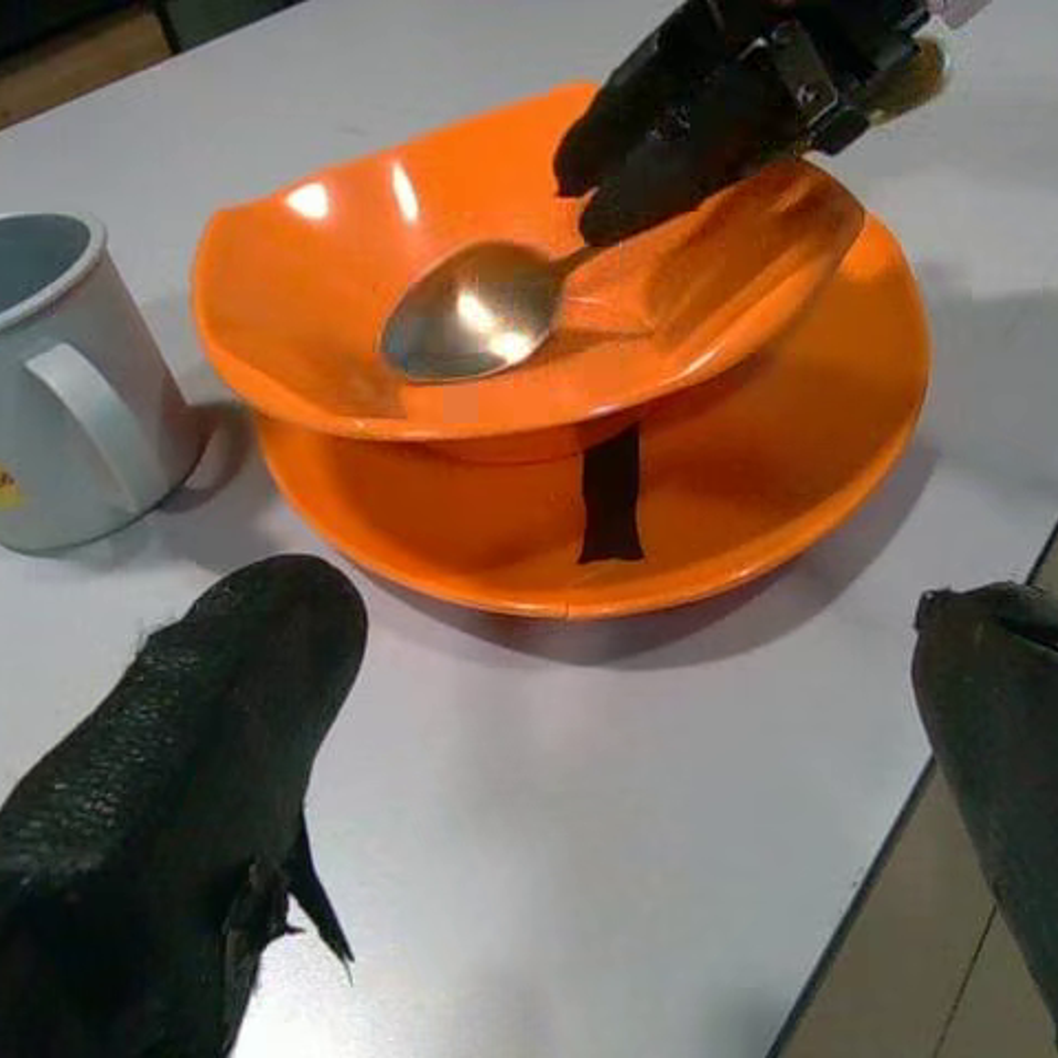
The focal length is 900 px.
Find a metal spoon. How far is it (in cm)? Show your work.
Position in the image: (483, 309)
Endpoints: (491, 243), (491, 373)
Size in pixels = 373 - 243 = 130 px
True size ~ 4.3 cm
Depth = focal length * true size / size in pixels = 900 * 4.3 / 130 = 29.8 cm
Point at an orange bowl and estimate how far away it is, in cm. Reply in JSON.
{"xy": [300, 276], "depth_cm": 28.9}
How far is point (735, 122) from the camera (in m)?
0.23
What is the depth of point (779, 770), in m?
0.20
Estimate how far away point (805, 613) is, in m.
0.22
